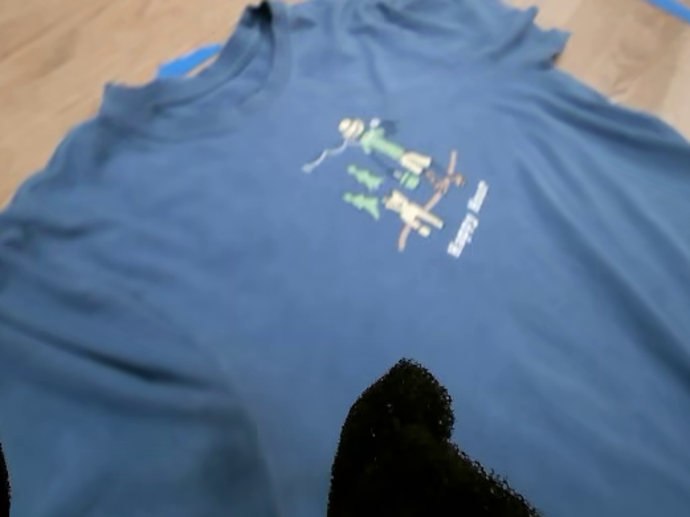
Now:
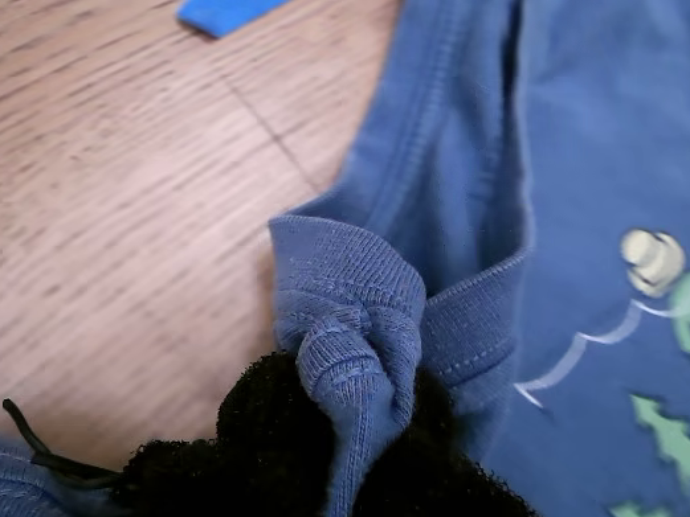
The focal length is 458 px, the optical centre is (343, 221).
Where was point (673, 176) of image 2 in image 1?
[345, 102]
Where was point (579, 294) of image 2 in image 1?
[313, 139]
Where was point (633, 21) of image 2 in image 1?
[328, 55]
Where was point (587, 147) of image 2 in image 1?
[313, 98]
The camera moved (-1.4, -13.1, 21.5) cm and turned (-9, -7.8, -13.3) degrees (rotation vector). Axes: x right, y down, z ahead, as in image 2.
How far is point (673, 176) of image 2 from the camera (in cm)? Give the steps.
Same point in image 1: (345, 102)
Lens distortion: small
With the camera's turn undone = (345, 102) rotated by (9, 7.8, 13.3) degrees = (447, 31)
Parallax in x = 447 − 673 = -226 px
Pixels from centre = 447 − 343 = 104 px
Depth = (focal length × move right − pixels from centre × move ahead) ÷ parallax = (458 × (-1.4) − 104 × 21.5) ÷ (-226) = (-641.2 − 2236) ÷ (-226) = -2877.2 ÷ (-226) = 12.7 cm
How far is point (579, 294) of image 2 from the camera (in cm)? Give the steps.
Same point in image 1: (313, 139)
Lens distortion: small
With the camera's turn undone = (313, 139) rotated by (9, 7.8, 13.3) degrees = (404, 64)
Parallax in y = 64 − 294 = -230 px
Pixels from centre = 64 − 221 = -157 px
Depth = (focal length × move down − pixels from centre × move ahead) ÷ parallax = (458 × (-13.1) − (-157) × 21.5) ÷ (-230) = (-5999.8 − (-3375.5)) ÷ (-230) = -2624.3 ÷ (-230) = 11.4 cm
